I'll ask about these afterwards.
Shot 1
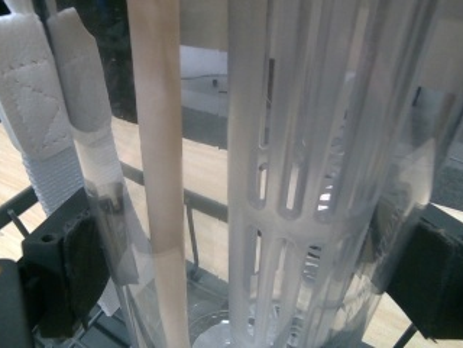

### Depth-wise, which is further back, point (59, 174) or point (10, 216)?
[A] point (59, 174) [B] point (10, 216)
B

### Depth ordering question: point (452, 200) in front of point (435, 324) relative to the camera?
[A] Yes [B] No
B

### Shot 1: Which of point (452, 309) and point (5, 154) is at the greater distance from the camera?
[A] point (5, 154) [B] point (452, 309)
A

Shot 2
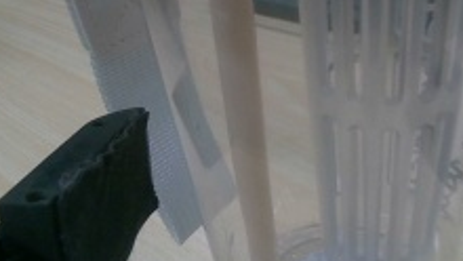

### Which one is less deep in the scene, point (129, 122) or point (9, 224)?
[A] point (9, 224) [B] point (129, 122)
A

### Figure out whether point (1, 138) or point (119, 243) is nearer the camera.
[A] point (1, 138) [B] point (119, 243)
B

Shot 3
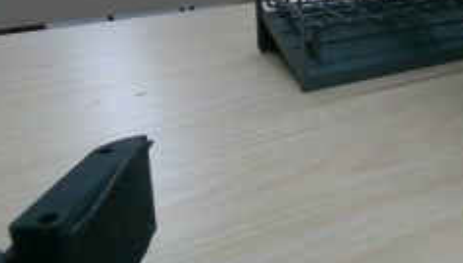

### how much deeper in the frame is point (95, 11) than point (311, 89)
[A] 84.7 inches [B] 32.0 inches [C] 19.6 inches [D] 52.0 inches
D

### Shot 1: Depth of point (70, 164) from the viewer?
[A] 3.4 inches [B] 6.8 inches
A

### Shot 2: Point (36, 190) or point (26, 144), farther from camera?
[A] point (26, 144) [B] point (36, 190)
A

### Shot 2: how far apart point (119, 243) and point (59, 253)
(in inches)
0.7 inches.

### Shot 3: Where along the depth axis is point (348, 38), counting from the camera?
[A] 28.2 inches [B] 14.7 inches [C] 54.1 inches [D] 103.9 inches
B

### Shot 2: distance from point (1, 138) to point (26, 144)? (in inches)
0.8 inches.

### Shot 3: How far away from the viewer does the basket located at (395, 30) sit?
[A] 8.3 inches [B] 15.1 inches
B

